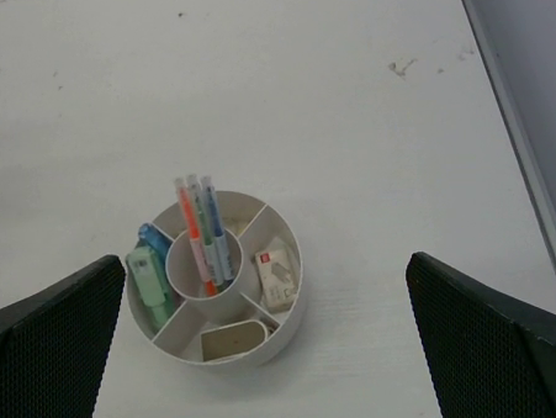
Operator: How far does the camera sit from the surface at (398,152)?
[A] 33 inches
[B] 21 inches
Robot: [B]
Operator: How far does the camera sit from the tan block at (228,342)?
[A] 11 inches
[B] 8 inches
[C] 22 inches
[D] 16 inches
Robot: [D]
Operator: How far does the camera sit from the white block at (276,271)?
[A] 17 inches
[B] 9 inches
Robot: [A]
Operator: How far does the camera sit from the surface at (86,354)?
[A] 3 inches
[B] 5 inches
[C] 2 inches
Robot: [B]
